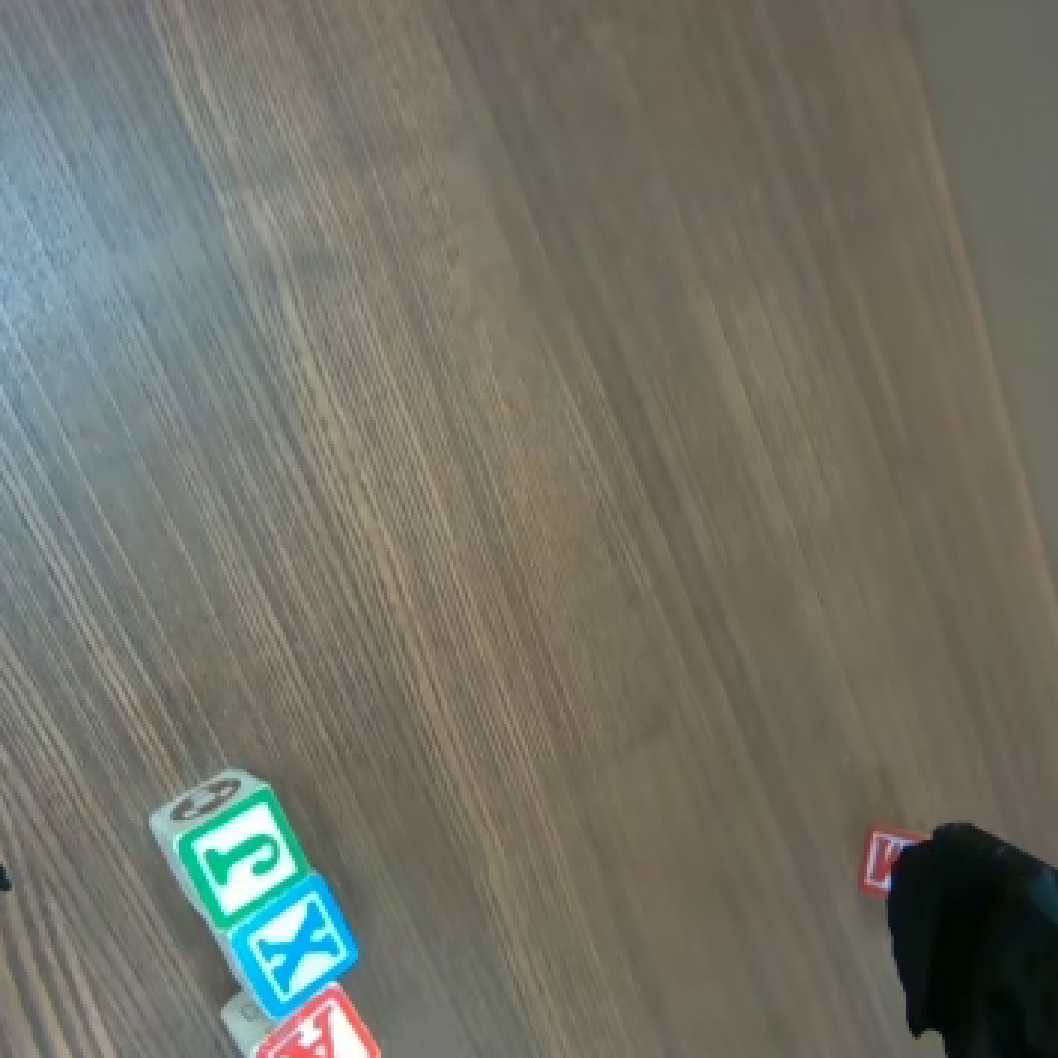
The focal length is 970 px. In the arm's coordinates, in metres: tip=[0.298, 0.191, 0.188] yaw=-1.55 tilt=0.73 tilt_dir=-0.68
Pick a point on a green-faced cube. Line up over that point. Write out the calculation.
Green-faced cube: at (225, 832)
Spot straight below the gripper: (90, 700)
Gap right in the image ≈ 0.030 m
Gap up in the image ≈ -0.034 m
Image right, in the arm's axes = (cos(yaw), sin(yaw)) = (cos(-1.55), sin(-1.55)) = (0.021, -1.000)
Image up, in the arm's axes = (-sin(yaw), cos(yaw)) = (1.000, 0.021)
Move = gap right * image right + gap up * image up = 0.030 * (0.021, -1.000) + (-0.034) * (1.000, 0.021) = (-0.033, -0.031) m
Goal = tip + move = (0.298, 0.191) + (-0.033, -0.031) = (0.265, 0.160) m
Length of the move = sqrt((-0.033)^2 + (-0.031)^2) = 0.045 m
Lined up before the move (within 0.02 m)? 0.045 >= 0.02, so no
